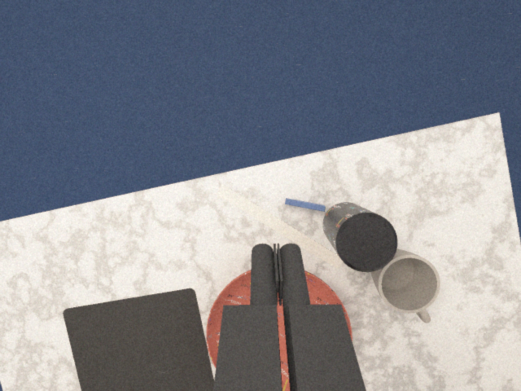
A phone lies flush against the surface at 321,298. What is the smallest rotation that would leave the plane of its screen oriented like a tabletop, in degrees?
34
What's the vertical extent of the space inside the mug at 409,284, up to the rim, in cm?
5.6
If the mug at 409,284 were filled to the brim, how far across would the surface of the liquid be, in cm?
6.8
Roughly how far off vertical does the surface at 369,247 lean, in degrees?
90
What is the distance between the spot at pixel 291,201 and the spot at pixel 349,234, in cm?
12.0
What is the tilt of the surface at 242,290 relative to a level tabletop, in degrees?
32
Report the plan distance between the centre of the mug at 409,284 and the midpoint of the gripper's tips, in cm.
19.0
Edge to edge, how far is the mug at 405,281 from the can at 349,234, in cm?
2.4
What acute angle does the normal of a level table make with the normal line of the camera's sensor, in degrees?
6
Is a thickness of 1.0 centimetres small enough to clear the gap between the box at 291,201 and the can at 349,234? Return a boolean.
False
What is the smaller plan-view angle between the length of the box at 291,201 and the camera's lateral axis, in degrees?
10
